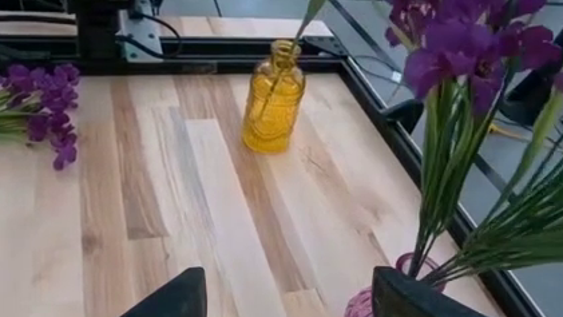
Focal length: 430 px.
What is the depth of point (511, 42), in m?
0.191
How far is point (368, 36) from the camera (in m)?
2.752
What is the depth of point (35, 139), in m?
0.495
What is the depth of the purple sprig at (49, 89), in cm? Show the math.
True size ~ 7.8 cm
Opposite edges: (25, 111), (75, 67)
Size in pixels = sqrt((75 - 25)**2 + (111 - 67)**2) = 67 px
Depth = focal length * true size / size in pixels = 430 * 7.8 / 67 = 50.1 cm
